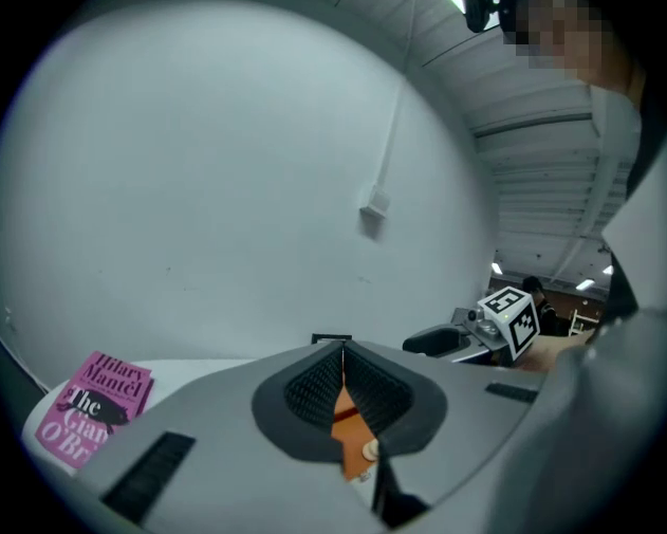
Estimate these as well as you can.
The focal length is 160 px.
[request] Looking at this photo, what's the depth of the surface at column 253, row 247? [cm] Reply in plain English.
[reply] From where the picture was taken, the surface at column 253, row 247 is about 38.8 cm away.
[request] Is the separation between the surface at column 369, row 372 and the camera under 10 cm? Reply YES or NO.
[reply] YES
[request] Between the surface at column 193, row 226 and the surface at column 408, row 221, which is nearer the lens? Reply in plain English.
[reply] Looking at the surface at column 408, row 221 and the surface at column 193, row 226, the camera sits closer to the surface at column 193, row 226.
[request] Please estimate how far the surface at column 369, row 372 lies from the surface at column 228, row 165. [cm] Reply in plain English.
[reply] The surface at column 228, row 165 lies at a distance from the surface at column 369, row 372 of about 49.2 cm.
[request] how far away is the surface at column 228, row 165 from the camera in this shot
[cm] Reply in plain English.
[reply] From the viewpoint of this photo, the surface at column 228, row 165 is 32.3 cm away.
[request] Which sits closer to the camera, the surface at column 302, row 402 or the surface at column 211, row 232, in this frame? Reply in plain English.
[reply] Between the surface at column 302, row 402 and the surface at column 211, row 232, the one that comes first in depth is the surface at column 302, row 402.
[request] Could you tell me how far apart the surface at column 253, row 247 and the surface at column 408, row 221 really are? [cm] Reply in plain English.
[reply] The direct distance between the surface at column 253, row 247 and the surface at column 408, row 221 works out to 58.9 cm.
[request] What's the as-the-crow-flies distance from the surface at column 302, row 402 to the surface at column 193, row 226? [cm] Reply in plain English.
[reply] The straight-line distance between the surface at column 302, row 402 and the surface at column 193, row 226 is 44.4 cm.
